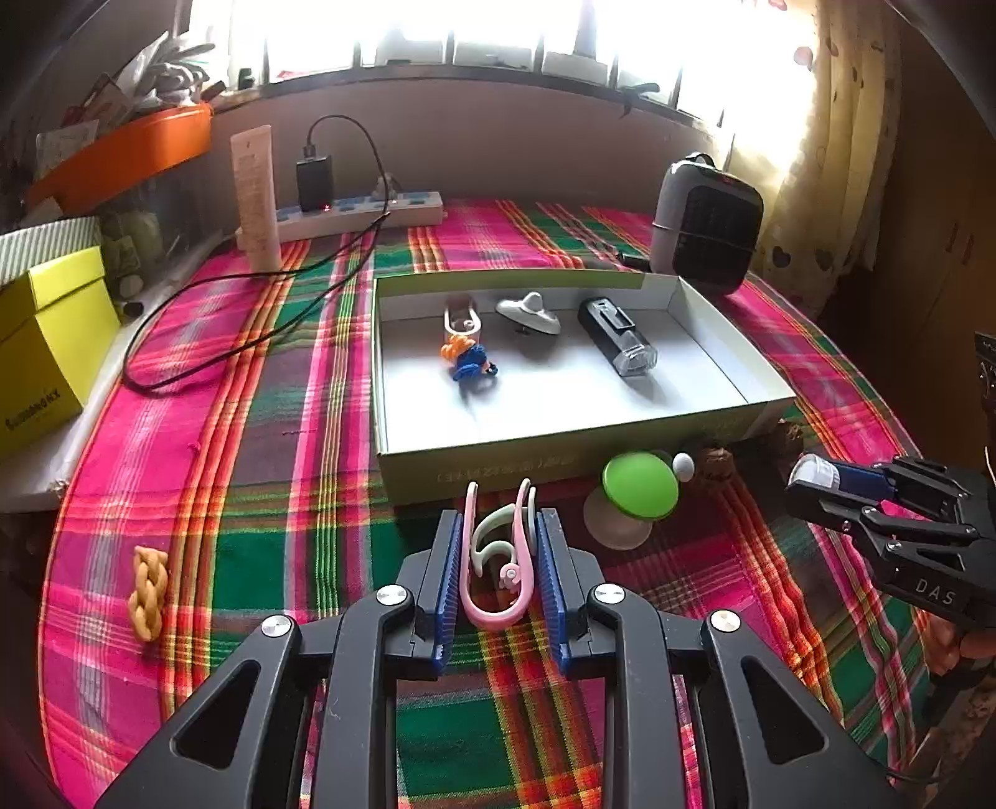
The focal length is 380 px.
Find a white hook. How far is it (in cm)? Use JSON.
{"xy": [528, 312], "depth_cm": 23.0}
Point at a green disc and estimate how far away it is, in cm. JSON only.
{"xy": [640, 486], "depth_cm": 14.1}
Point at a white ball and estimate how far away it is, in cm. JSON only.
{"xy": [683, 464], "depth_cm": 15.0}
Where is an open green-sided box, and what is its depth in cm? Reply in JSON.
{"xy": [716, 324], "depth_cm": 24.6}
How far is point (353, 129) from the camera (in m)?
0.403
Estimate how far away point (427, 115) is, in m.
0.419
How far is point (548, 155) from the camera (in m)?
0.504
